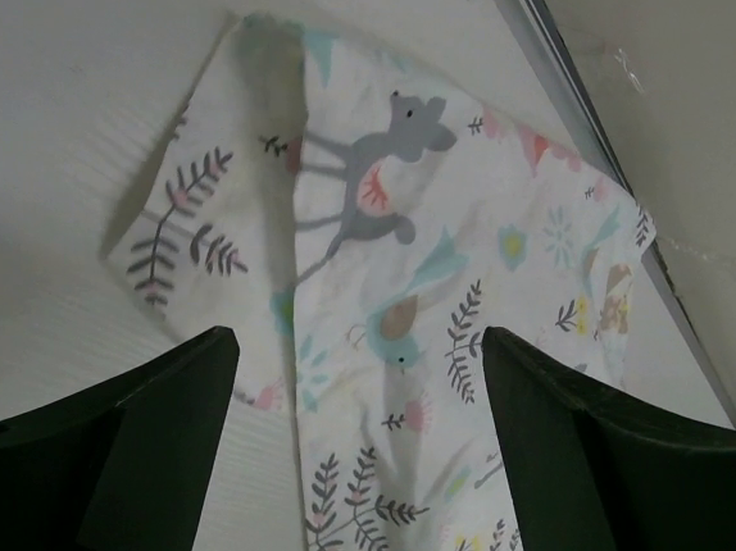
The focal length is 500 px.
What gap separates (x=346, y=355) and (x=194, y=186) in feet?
0.349

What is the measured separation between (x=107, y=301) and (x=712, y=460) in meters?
0.178

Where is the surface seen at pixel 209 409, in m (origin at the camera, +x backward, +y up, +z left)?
(-0.127, -0.034, 0.040)

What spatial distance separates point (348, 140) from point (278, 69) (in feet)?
0.140

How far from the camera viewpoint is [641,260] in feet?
1.460

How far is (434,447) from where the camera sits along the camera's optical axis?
0.295 m

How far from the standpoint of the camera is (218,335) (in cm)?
13.7

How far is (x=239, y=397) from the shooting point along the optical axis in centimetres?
21.2

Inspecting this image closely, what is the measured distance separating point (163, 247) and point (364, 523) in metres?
0.183

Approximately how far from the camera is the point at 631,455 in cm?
6.3

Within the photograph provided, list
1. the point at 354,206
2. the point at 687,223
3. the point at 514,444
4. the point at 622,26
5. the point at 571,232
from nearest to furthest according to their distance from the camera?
the point at 514,444 → the point at 354,206 → the point at 622,26 → the point at 571,232 → the point at 687,223

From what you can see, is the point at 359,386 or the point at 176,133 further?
the point at 359,386

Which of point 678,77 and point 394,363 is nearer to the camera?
point 394,363

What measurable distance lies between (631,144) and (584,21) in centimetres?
11.5

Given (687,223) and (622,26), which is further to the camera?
(687,223)

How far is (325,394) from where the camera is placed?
23.9 centimetres

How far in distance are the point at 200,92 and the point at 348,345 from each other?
0.128 m

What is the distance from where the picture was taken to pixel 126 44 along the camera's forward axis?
16.7cm

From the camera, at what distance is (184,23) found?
0.580ft

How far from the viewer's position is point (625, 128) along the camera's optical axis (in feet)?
1.212

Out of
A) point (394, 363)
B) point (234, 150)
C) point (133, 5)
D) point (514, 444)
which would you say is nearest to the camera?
point (514, 444)

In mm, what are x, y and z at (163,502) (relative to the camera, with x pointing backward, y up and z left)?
(-100, -46, 41)

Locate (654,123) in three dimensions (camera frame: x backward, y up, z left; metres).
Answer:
(-0.352, 0.108, -0.204)
